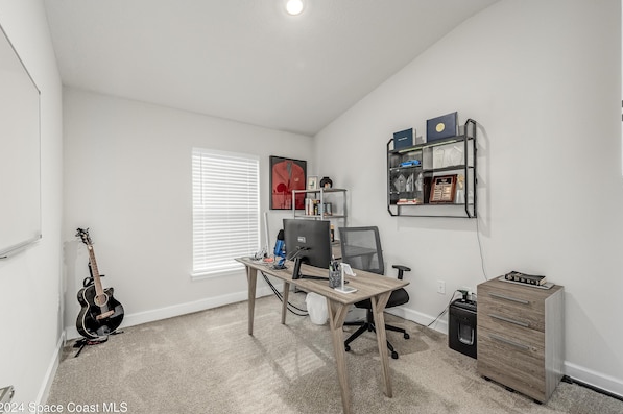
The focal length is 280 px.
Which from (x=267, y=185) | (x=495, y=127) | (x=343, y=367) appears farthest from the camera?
(x=267, y=185)

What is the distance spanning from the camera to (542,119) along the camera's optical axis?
2.17 metres

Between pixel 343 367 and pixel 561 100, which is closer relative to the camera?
pixel 343 367

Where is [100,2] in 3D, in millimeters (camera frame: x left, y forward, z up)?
(1504, 2050, 1465)

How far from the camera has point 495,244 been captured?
2.46 metres

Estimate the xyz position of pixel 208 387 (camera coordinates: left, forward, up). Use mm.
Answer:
(744, 2065, -1306)

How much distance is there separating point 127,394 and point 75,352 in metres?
0.98

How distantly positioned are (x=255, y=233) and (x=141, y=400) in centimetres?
237

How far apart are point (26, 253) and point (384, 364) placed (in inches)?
86.1

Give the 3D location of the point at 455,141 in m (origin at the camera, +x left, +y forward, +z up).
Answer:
(-1.38, 2.64, 0.63)

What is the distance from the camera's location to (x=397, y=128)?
10.8ft

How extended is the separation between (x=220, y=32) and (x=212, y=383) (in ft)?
9.22

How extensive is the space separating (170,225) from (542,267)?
147 inches

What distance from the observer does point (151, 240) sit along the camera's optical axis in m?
3.26

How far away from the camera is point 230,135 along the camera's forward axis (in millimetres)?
3818

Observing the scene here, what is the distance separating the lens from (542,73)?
2.17 metres

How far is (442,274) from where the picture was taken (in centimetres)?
284

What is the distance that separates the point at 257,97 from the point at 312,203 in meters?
1.58

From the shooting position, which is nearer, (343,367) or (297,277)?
(343,367)

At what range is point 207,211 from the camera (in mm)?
3682

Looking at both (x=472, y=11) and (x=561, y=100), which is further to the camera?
(x=472, y=11)

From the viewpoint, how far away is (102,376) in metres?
2.22

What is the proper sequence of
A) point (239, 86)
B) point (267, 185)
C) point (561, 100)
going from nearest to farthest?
point (561, 100)
point (239, 86)
point (267, 185)
